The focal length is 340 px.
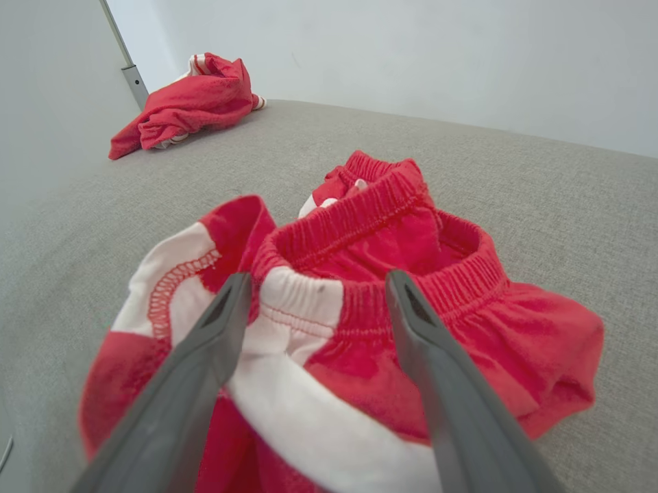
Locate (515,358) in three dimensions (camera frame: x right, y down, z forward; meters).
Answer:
(0.065, 0.039, 0.113)

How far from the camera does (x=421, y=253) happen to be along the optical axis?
0.152 meters

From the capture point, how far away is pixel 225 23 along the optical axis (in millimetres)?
843

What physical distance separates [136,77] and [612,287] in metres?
1.259

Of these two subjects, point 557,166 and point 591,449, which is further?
point 557,166

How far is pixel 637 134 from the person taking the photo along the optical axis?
414mm

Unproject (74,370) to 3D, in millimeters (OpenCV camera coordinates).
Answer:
(-163, 79, 205)

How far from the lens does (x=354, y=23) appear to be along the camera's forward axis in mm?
608

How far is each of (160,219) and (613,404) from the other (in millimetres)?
330

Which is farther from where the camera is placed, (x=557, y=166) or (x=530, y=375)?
(x=557, y=166)

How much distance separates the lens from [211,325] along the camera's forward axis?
0.284 feet

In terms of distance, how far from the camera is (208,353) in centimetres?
7.9

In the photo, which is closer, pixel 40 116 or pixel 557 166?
pixel 557 166

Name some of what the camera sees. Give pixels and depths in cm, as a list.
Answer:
- shorts (384,226): 15.1 cm

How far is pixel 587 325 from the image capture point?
0.398 feet

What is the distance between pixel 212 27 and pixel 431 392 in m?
1.049

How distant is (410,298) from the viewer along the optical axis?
3.86 inches

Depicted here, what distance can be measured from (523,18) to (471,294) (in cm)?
48.4
